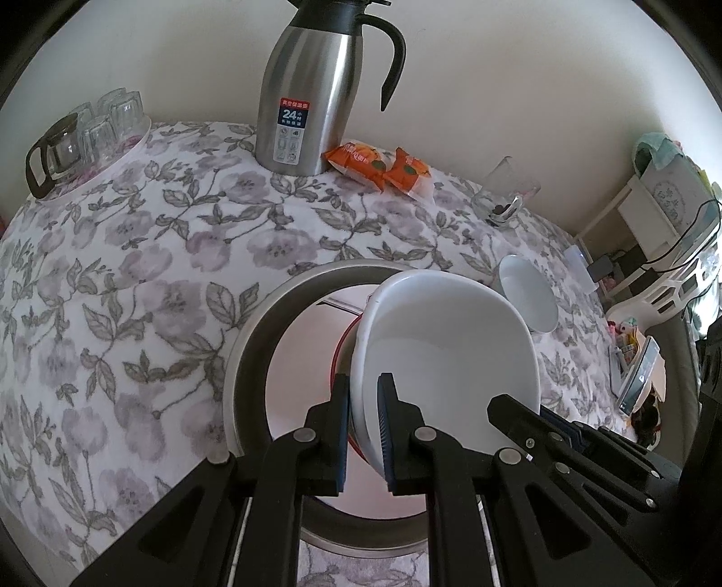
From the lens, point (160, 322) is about 21.1 cm away.
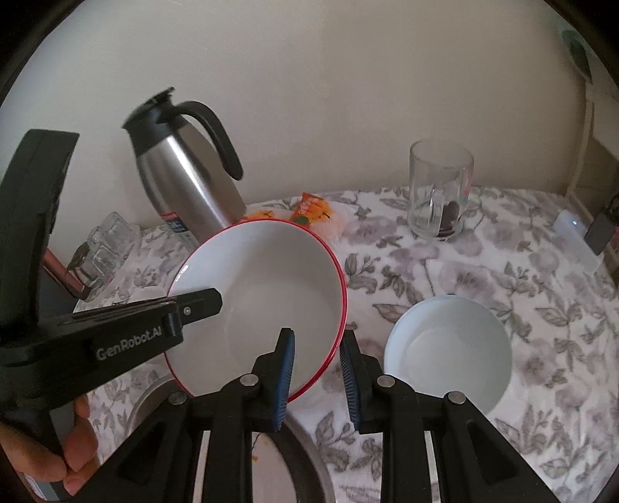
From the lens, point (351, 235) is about 32.6 cm away.
